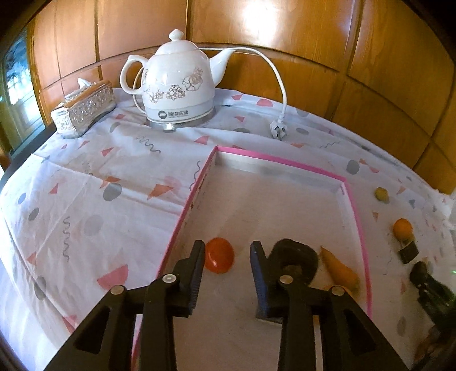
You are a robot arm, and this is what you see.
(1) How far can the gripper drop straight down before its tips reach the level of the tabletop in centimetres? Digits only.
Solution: 3.1
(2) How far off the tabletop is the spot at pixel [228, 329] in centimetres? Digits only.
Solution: 0.0
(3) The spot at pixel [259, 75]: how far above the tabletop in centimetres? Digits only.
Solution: 8.3
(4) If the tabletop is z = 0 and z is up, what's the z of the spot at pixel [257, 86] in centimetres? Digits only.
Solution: 5.4
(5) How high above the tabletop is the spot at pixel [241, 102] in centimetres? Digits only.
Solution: 1.9
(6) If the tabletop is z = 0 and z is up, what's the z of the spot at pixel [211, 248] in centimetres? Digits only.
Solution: 2.6
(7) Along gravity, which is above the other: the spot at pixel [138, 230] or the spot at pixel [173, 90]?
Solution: spot at pixel [173, 90]
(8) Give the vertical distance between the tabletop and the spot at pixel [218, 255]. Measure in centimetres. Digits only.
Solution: 2.5
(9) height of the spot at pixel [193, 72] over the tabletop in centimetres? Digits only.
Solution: 10.4
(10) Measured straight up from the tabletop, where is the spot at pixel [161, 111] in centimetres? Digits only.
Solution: 3.5
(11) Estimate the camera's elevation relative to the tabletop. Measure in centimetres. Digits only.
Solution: 15.3
